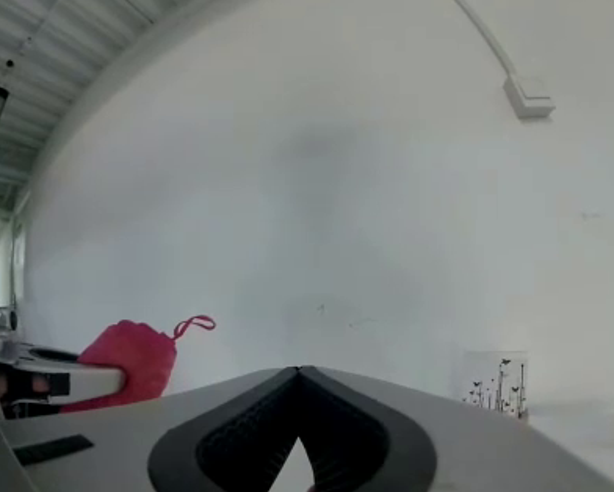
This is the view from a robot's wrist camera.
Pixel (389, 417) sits 2.5 in from the camera.
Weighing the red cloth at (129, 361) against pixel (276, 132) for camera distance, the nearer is the red cloth at (129, 361).
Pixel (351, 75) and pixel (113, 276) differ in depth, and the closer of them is pixel (351, 75).
